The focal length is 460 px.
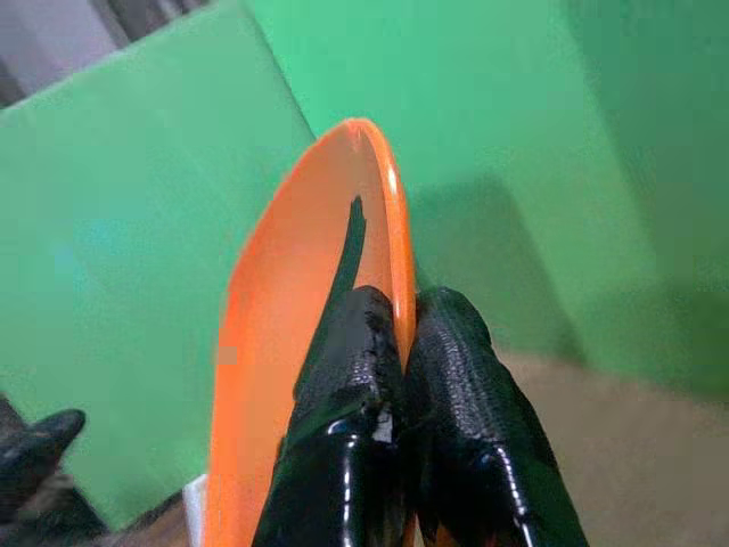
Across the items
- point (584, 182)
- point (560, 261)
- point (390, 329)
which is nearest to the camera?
point (390, 329)

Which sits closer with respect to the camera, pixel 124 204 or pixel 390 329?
pixel 390 329

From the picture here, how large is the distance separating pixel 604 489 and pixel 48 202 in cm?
60.6

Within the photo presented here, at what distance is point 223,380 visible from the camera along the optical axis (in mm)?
271

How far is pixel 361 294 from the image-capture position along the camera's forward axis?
0.083m

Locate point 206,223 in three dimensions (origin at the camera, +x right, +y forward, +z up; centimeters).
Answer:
(-19.7, 57.7, 5.6)

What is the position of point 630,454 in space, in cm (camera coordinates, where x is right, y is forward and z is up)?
(17.6, 30.3, -12.2)

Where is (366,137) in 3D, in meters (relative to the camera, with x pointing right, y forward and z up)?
(0.001, 0.127, 0.036)

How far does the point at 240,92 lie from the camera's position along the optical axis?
1.829 ft

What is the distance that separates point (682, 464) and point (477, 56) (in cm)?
28.5

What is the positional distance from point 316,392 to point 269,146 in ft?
1.807

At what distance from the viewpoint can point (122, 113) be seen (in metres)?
0.529

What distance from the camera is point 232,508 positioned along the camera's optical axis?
22.7 cm

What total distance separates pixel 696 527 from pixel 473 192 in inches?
10.19

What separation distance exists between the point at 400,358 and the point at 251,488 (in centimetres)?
18.6

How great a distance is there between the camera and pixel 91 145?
1.731ft

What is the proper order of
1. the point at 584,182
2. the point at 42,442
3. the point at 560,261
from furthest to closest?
the point at 560,261 → the point at 584,182 → the point at 42,442

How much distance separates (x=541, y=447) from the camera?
6.1 cm

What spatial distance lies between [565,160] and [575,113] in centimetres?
3.2

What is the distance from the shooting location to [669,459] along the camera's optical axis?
0.286 metres

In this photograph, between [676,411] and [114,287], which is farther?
[114,287]

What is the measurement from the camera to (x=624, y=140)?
25.5cm
